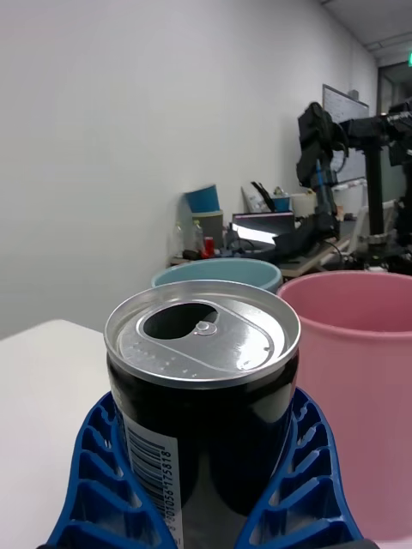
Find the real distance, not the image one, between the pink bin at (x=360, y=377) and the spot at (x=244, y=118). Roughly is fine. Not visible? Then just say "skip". about 255 cm
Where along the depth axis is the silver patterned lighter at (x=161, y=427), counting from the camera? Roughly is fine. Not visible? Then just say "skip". skip
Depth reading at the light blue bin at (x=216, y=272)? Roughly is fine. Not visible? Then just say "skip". about 51 cm
